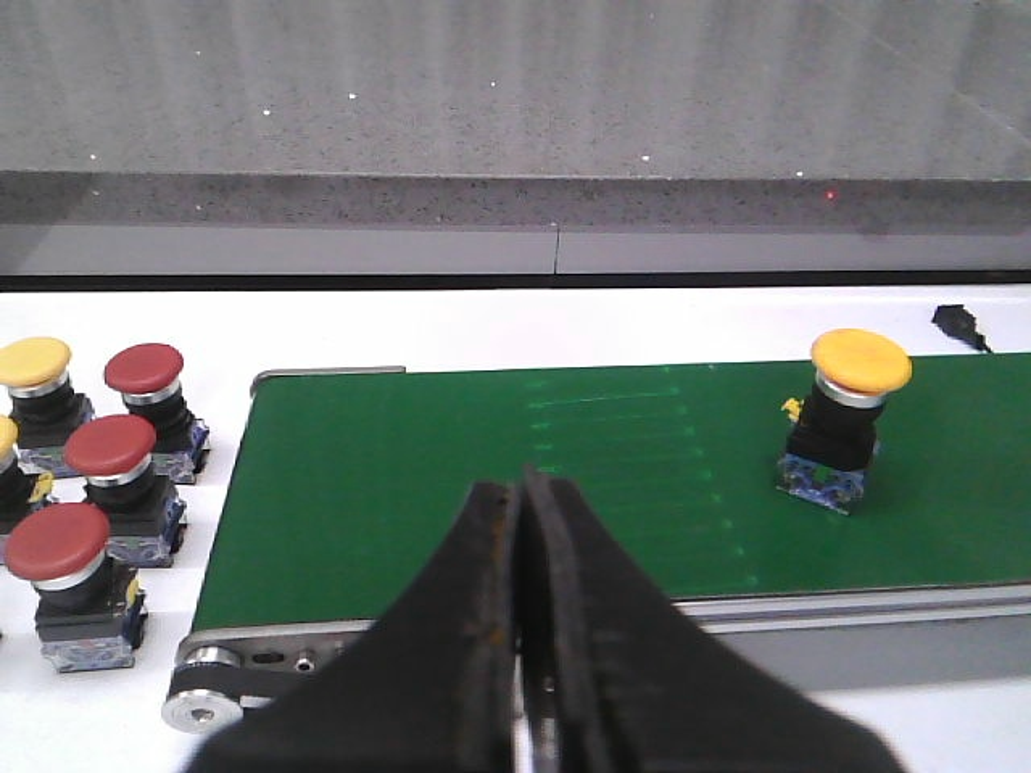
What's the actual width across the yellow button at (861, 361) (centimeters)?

3.9 cm

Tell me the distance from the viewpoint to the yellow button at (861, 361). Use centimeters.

32.5 cm

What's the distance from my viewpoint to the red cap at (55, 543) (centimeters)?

31.7 cm

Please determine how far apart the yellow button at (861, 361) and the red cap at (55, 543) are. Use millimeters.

333 mm

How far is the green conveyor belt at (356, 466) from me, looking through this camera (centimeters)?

36.5 cm

